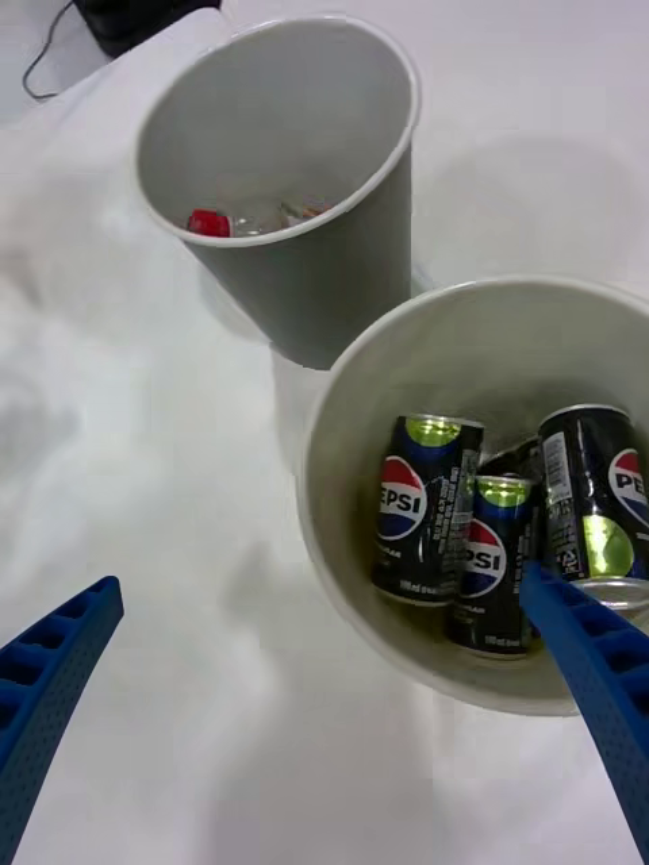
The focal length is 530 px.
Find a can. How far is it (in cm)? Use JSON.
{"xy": [426, 481], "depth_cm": 29.8}
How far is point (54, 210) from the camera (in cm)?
71.8
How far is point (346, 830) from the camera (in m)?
0.399
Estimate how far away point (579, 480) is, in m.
0.277
